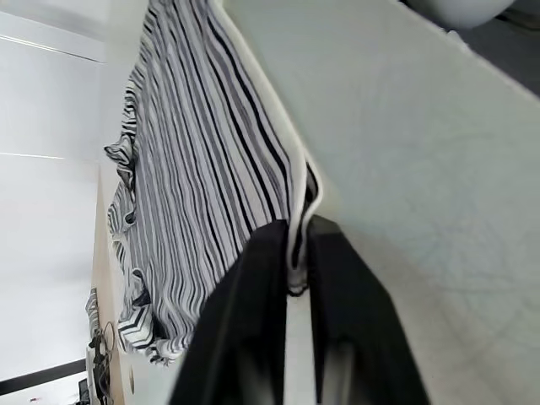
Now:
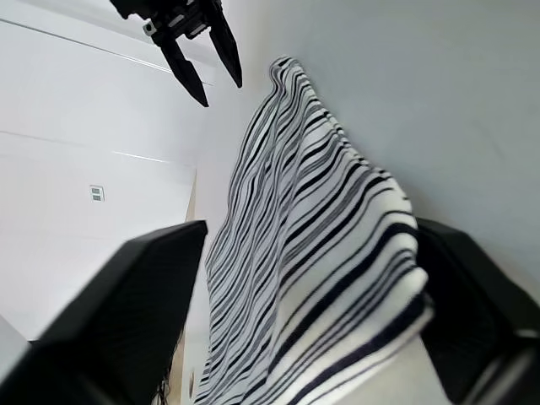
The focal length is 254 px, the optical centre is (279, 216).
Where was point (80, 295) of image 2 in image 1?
on the gripper
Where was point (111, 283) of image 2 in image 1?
on the gripper
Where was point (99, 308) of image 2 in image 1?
on the gripper
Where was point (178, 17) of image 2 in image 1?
out of view
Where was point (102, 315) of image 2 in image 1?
on the gripper
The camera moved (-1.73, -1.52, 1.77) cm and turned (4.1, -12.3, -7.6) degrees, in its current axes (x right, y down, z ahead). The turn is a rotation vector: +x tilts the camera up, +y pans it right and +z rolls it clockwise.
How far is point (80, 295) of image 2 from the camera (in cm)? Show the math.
Same point in image 1: it moves with the camera, so can't triangulate
Depth by eye: about 5.3 cm
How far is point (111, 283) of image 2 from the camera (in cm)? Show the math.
Same point in image 1: it moves with the camera, so can't triangulate
Depth by eye: about 5.5 cm
